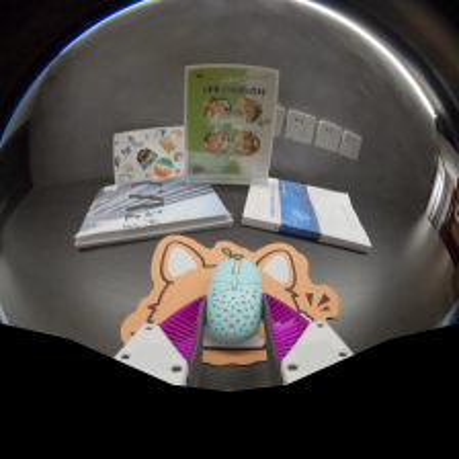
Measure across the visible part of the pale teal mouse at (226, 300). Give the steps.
Actual size ≈ 4.6 cm
Edge pixels: (207, 300), (261, 300)
Size in pixels = 261 − 207 = 54 px
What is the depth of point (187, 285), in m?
0.216
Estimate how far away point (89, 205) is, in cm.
34.0
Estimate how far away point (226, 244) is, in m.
0.285
